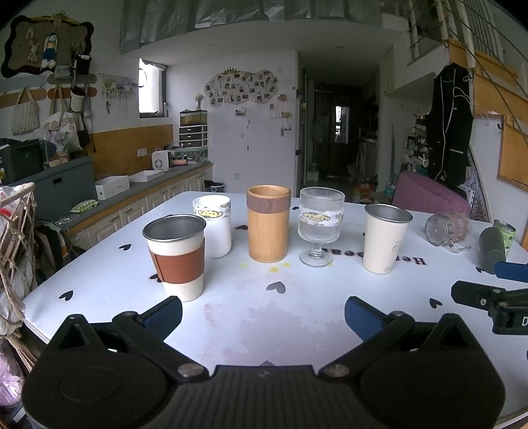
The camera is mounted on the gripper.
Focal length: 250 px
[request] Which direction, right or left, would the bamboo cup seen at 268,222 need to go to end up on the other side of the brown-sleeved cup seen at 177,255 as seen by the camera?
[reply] Left.
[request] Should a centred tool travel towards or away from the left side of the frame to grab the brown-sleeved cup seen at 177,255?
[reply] Towards.
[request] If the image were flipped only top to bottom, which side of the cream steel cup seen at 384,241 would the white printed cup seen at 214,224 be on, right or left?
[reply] Left.
